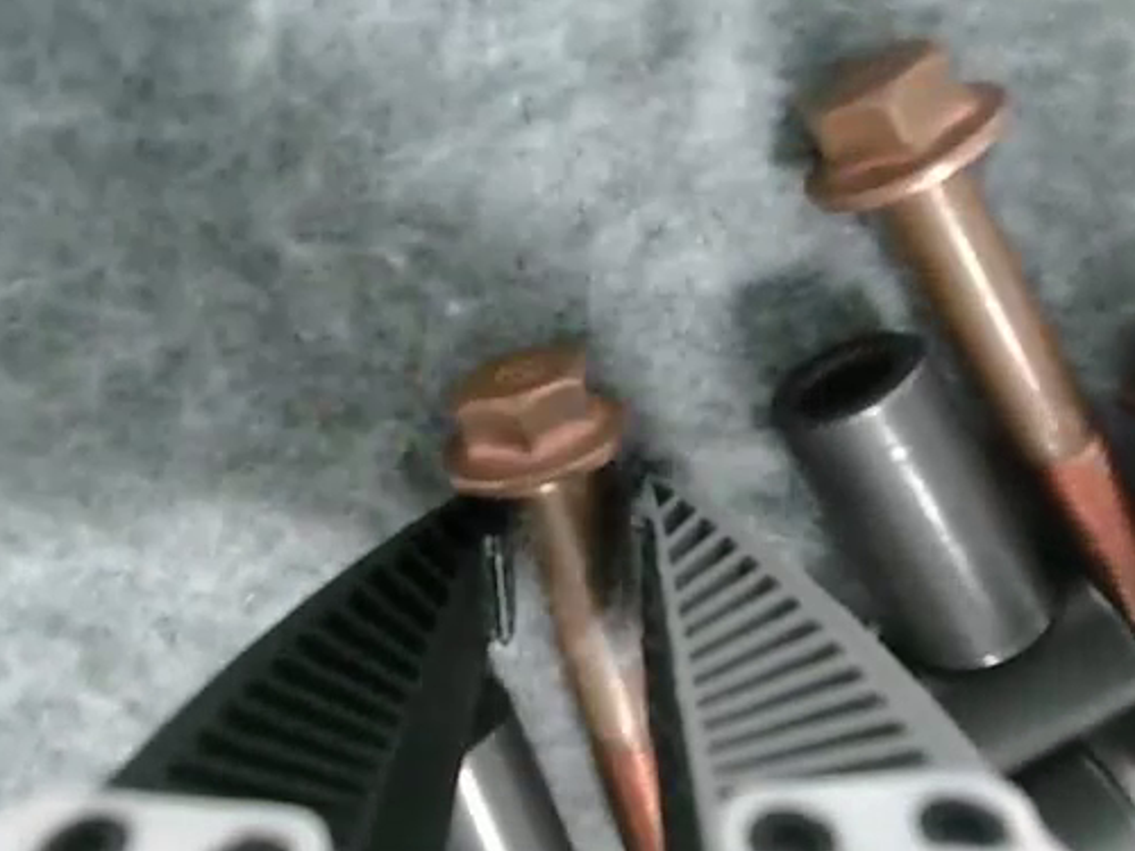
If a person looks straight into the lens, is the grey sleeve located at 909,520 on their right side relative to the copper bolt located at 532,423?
No.
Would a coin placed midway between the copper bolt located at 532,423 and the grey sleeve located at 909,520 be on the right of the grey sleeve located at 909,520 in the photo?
No.
